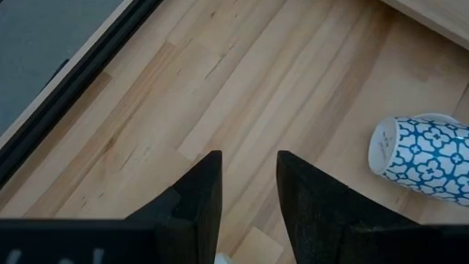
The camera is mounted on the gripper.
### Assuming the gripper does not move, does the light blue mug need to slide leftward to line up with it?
Yes

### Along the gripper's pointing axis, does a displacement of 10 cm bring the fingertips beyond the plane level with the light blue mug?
No

